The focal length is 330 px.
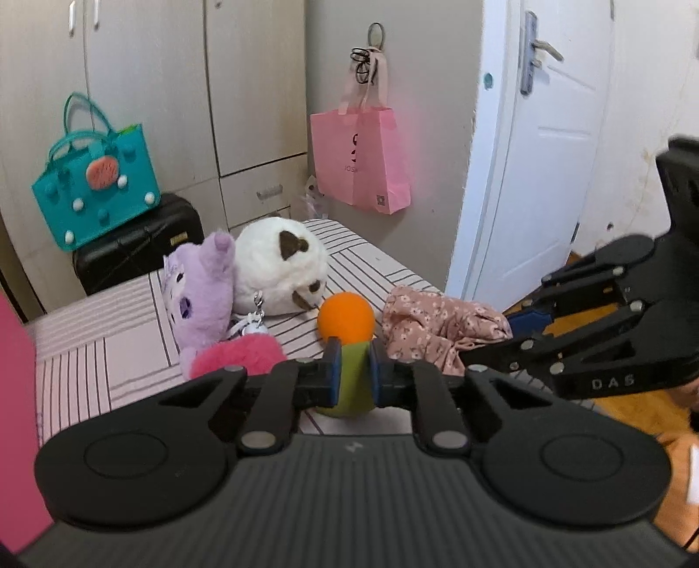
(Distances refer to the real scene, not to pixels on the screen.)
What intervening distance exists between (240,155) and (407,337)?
95.4 centimetres

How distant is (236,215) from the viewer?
105.4 centimetres

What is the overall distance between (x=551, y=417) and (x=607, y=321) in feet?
0.320

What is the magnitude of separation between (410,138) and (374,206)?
0.200 meters

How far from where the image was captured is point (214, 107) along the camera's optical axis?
0.819 m

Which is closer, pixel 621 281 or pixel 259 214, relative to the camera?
pixel 621 281

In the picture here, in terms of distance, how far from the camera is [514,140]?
687 millimetres

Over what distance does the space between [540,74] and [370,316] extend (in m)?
0.820

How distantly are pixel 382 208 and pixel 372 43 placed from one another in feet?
1.513

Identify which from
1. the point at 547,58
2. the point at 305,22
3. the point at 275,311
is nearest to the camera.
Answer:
the point at 275,311

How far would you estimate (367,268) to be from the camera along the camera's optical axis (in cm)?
31.2

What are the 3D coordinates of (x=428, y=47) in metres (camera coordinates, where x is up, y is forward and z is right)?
(0.498, 0.596, 0.171)

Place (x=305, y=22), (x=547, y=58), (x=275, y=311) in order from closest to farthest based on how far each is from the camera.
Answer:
1. (x=275, y=311)
2. (x=547, y=58)
3. (x=305, y=22)

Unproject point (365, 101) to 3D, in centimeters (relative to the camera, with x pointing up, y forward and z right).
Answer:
(44.2, 78.0, 3.3)

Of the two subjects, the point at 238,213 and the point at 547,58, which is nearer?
the point at 547,58

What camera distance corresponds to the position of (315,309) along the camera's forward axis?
0.262 metres

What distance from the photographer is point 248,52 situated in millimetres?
790

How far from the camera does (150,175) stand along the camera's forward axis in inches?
25.24

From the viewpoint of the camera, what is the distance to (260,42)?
0.797m

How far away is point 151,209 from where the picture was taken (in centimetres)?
69.8

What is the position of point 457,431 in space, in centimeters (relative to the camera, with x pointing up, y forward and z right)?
(-3.4, 6.0, 2.2)

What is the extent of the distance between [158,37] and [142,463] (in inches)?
38.56

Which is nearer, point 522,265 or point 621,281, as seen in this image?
point 621,281
